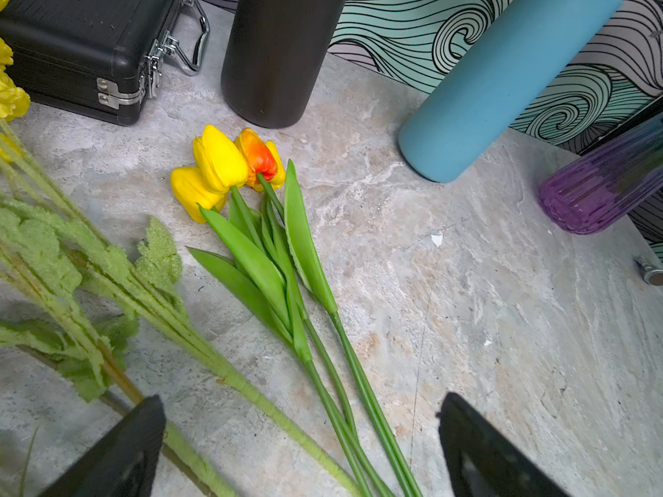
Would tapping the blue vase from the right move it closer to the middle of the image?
yes
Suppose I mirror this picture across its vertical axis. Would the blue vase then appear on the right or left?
left
